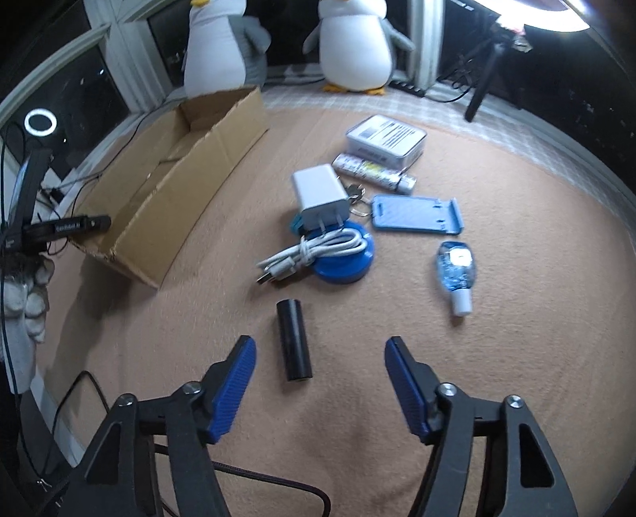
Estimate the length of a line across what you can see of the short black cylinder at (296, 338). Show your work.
Actual size: about 1.6 cm
Opposite edges: (281, 342), (306, 337)
Size in pixels = sqrt((306 - 281)^2 + (342 - 337)^2) = 25 px
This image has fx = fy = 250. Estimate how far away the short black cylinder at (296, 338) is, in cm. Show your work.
Distance = focal length * actual size / size in pixels = 250 * 1.6 / 25 = 16.0 cm
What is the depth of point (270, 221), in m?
0.208
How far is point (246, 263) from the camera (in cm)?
19.2
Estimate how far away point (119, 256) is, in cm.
13.6
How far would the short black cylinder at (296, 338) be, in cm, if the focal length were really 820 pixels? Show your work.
Distance = focal length * actual size / size in pixels = 820 * 1.6 / 25 = 52.5 cm
